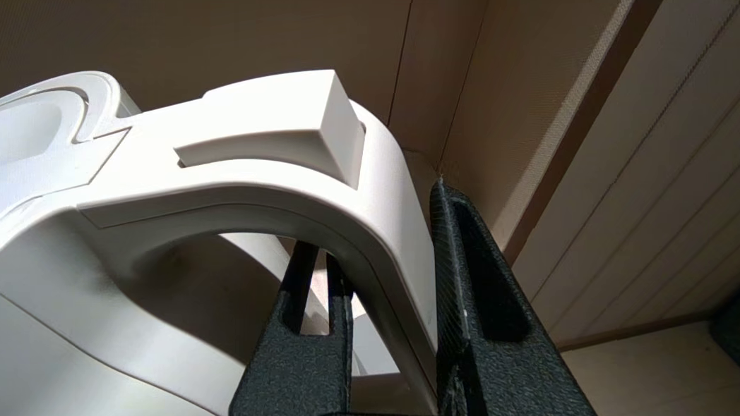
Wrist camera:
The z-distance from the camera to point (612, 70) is 25.8 cm.
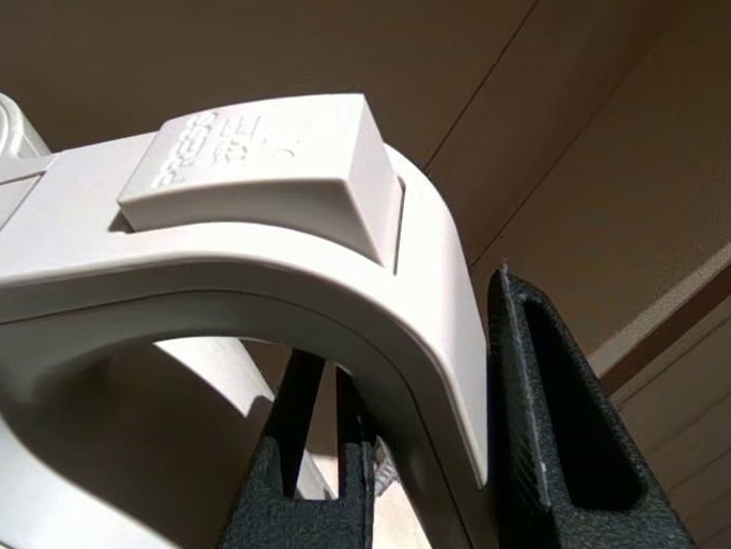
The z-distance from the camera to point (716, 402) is 75.7 cm.
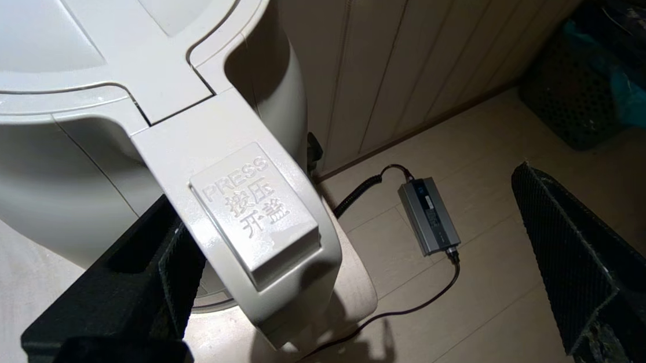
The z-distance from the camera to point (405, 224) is 111.2 cm.
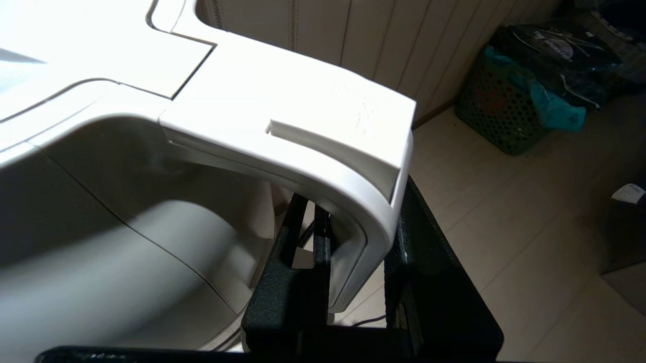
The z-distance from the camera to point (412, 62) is 89.7 cm.
